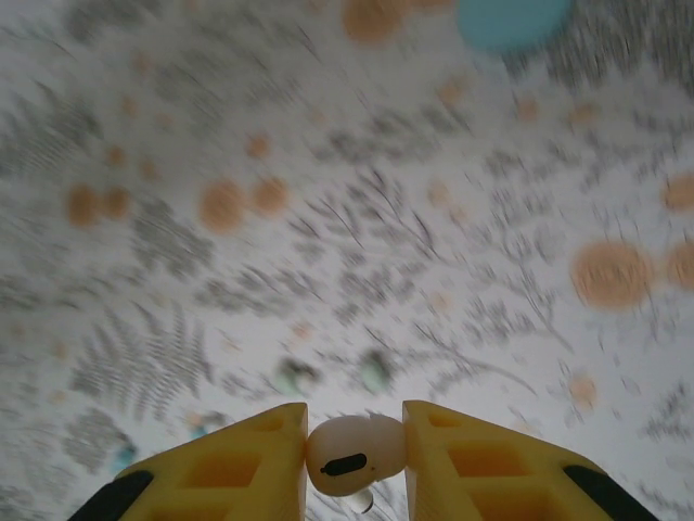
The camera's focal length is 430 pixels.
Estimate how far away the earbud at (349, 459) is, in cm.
8.2
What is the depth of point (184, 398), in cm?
33.2
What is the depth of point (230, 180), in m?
0.315
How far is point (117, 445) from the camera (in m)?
0.356
